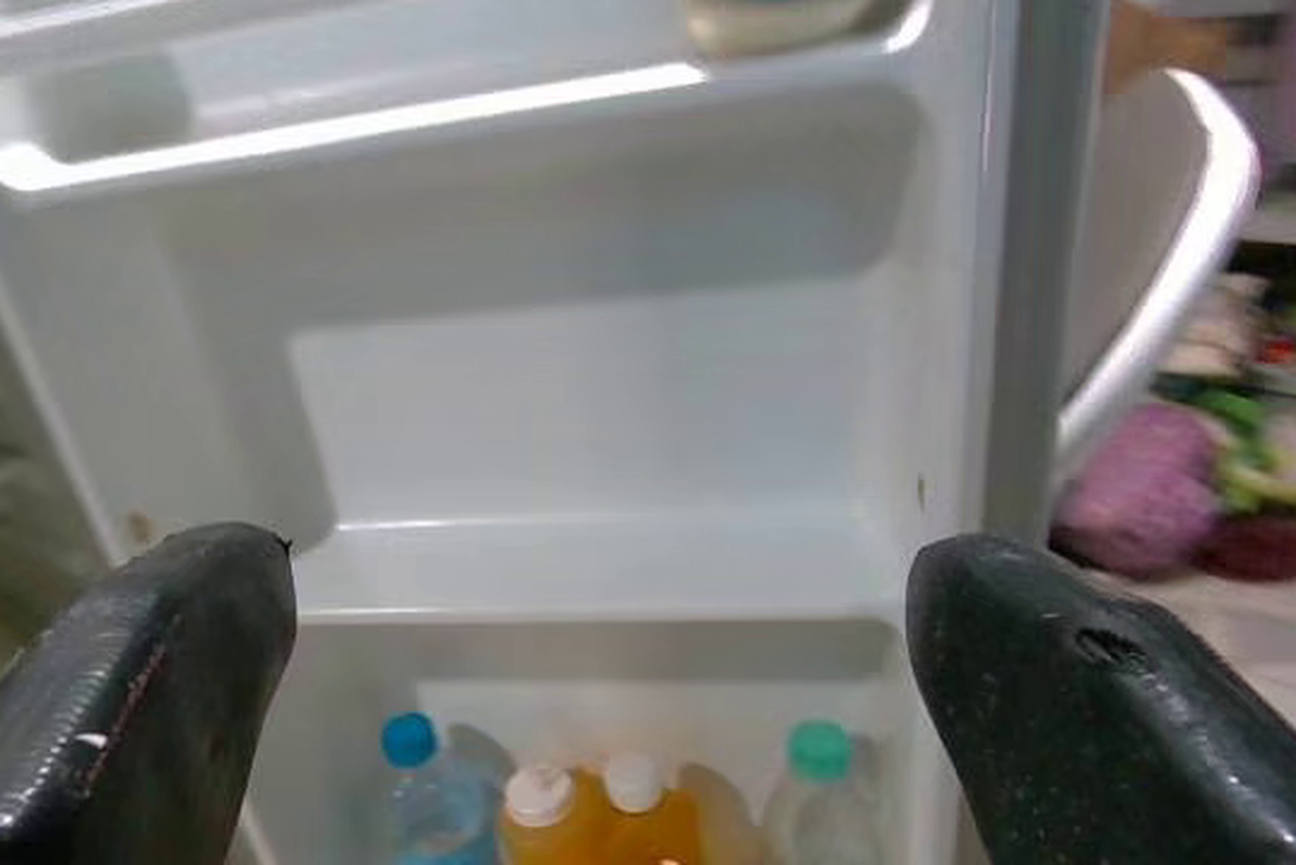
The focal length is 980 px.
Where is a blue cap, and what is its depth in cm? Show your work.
Position in the image: (817, 745)
Edge pixels: (788, 751), (851, 751)
Size in the image = 851 - 788 = 63 px
Actual size ≈ 3.1 cm
Depth = focal length * actual size / size in the image = 980 * 3.1 / 63 = 48.2 cm
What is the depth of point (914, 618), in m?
0.102
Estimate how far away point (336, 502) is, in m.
0.500
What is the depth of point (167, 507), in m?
0.442
